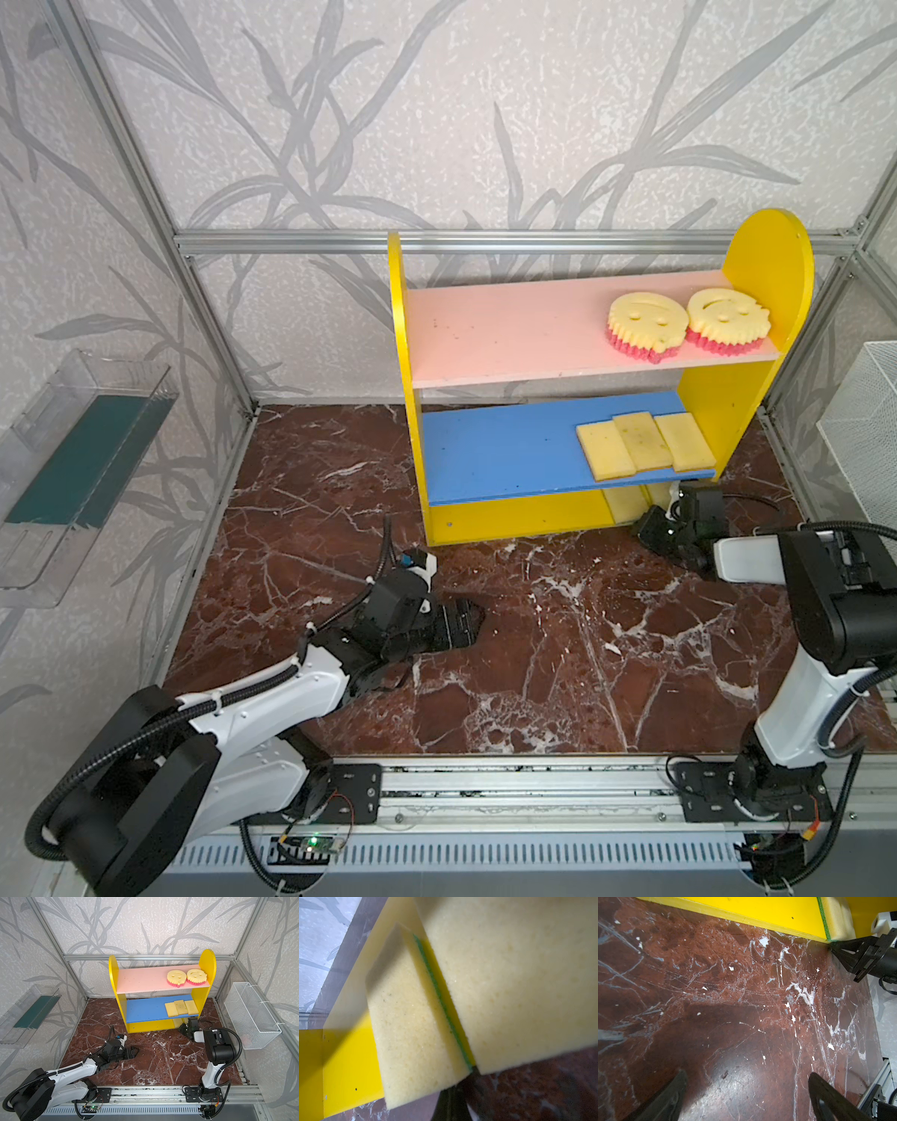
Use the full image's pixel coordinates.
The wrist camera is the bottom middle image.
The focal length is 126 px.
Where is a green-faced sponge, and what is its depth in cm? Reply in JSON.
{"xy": [414, 1023], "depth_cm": 8.0}
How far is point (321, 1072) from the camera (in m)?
0.30
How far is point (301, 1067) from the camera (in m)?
0.28
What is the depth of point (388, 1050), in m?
0.09
